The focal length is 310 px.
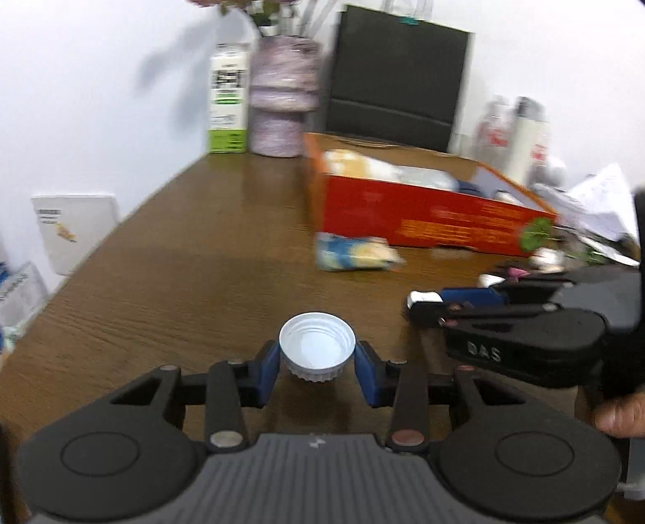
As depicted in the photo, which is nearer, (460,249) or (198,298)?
(198,298)

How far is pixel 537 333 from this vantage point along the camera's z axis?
0.109 meters

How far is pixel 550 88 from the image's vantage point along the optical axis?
1.726 ft

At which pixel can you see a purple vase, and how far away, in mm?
[281, 98], 496 mm

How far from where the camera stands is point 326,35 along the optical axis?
51.9 centimetres

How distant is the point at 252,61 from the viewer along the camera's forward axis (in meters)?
0.481

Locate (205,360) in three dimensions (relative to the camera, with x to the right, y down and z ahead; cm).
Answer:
(-7.3, 6.1, 17.8)

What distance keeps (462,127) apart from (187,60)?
0.647 meters

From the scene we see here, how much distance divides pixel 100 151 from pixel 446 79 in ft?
2.800

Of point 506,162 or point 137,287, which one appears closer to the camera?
point 137,287

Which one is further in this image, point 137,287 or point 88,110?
point 88,110

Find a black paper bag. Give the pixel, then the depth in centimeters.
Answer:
[400,73], 48.1 centimeters

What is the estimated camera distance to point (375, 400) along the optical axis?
0.331ft

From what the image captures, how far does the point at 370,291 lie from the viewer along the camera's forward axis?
10.10 inches

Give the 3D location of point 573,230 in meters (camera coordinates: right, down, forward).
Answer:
(0.531, -0.071, 0.498)

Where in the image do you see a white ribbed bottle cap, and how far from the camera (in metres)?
[317,352], 0.143 metres

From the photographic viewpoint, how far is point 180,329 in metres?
0.195

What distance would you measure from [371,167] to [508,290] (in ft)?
0.913

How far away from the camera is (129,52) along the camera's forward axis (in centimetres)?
51.4

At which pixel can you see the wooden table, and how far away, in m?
[176, 268], 0.252 m

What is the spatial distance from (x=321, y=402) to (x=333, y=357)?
1.71 inches
